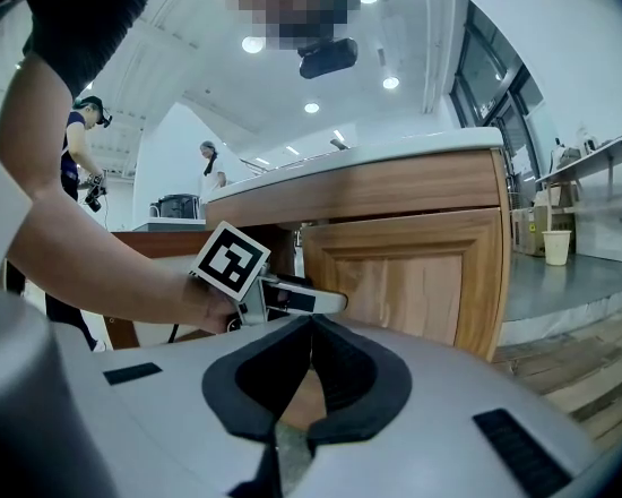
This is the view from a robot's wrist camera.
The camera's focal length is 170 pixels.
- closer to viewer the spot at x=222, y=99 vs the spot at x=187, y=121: spot at x=187, y=121
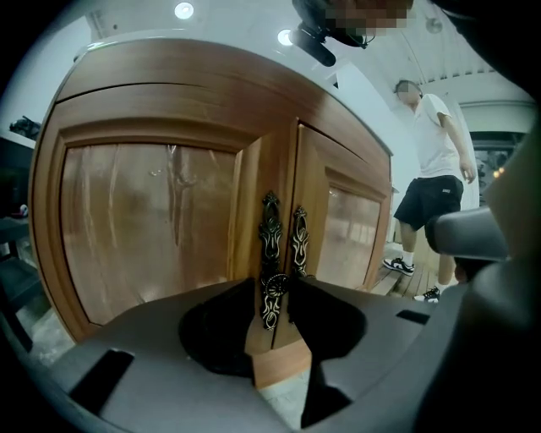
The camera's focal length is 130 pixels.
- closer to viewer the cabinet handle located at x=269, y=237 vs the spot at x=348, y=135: cabinet handle located at x=269, y=237
